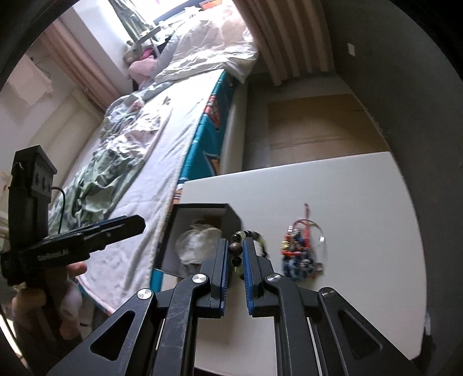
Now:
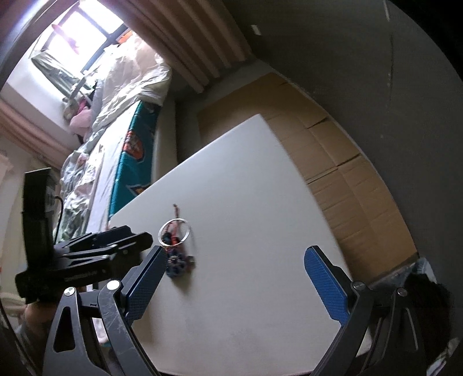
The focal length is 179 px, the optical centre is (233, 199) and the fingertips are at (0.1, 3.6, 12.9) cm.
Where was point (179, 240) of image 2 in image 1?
[310, 244]
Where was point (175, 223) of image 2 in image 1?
[306, 224]
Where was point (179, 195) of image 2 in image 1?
[299, 194]
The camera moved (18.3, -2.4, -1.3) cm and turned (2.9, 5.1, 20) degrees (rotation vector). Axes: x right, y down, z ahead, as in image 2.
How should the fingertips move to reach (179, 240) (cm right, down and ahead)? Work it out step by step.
Match in image 1: (310, 244)
Lens distortion: too large to triangulate
Depth by eye ≈ 25.0 cm
Right of the camera ≈ -7.9 cm
Down from the camera ≈ 6.1 cm
From the fingertips = (right, down, depth) − fingertips = (-7.9, 6.1, 25.0) − (0.1, 3.6, 12.9) = (-8.0, 2.5, 12.1) cm
Would the fingertips close on that exact spot? no
